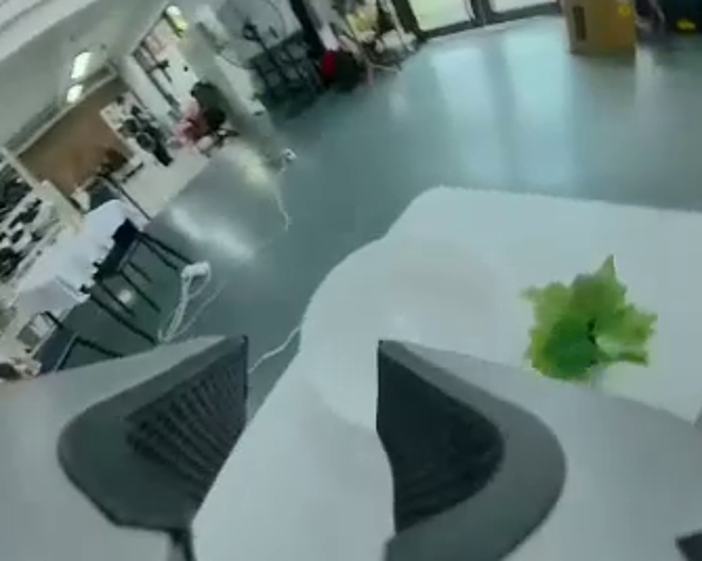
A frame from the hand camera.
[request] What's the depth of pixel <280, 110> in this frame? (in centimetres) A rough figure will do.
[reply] The depth is 349 centimetres.
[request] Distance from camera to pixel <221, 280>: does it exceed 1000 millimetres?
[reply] yes
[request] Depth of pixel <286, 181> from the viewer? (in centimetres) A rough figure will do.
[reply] 228 centimetres, roughly.
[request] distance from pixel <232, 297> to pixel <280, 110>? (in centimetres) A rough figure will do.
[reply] Just about 283 centimetres.
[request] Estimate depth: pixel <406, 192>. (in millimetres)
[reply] Looks like 1638 millimetres.
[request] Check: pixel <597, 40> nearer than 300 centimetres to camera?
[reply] yes
